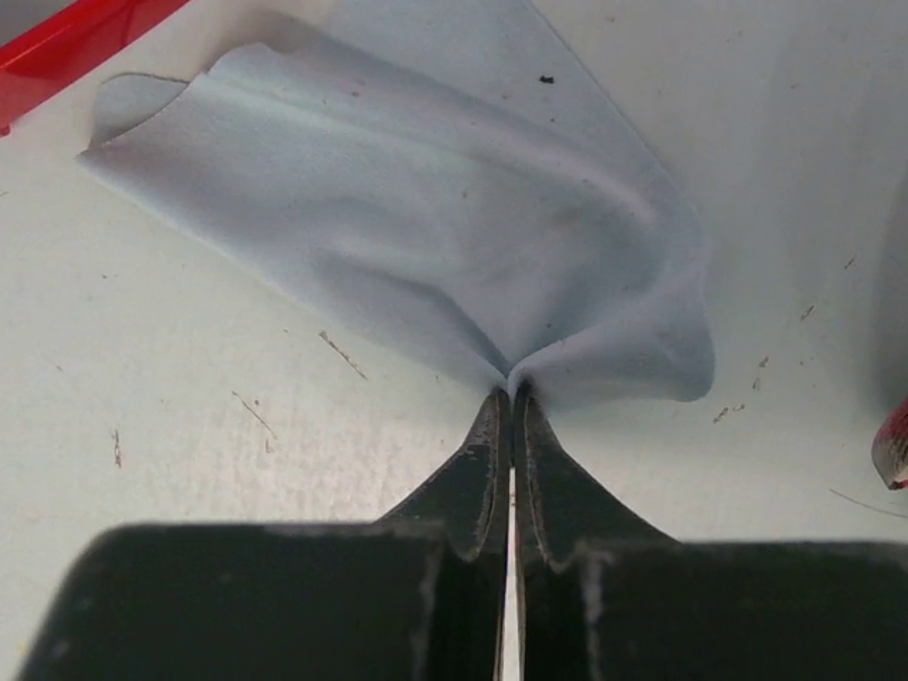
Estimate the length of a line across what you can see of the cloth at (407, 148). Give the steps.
Actual span ≈ 12.1 cm
Edges: (227, 54), (705, 304)
Span in pixels = √((705 - 227)² + (304 - 54)²) = 539 px
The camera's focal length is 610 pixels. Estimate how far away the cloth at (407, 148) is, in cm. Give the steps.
Depth = focal length · actual span / span in pixels = 610 · 12.1 / 539 = 13.7 cm
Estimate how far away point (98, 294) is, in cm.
14.8
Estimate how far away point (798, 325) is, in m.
0.146
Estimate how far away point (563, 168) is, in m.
0.136
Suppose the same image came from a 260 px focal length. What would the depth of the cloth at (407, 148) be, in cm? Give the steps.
Depth = focal length · actual span / span in pixels = 260 · 12.1 / 539 = 5.8 cm
